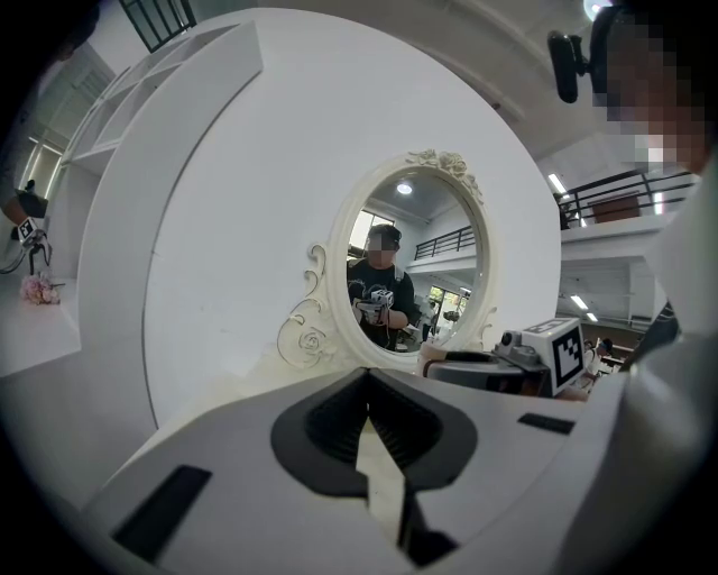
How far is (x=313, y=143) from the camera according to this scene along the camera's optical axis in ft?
1.34

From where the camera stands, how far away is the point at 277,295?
0.41m

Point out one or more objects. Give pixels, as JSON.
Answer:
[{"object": "oval mirror", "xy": [417, 270]}]

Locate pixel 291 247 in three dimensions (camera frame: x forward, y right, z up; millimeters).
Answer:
(410, -179, 101)

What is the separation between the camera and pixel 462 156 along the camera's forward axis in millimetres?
470

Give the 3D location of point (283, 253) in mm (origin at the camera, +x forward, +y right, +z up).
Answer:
(407, -199, 87)

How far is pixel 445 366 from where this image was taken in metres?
0.15

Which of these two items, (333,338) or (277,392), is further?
(333,338)

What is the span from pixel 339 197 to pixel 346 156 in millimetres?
139

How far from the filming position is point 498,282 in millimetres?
507

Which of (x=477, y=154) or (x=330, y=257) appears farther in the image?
(x=477, y=154)

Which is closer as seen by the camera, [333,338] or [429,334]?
[333,338]

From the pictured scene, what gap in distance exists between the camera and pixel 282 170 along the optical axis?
398mm

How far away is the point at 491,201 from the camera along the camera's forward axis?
1.608 feet

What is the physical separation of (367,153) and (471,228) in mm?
424

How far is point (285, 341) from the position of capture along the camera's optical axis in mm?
378

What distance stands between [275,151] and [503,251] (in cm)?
83.0

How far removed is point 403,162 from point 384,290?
37.6cm
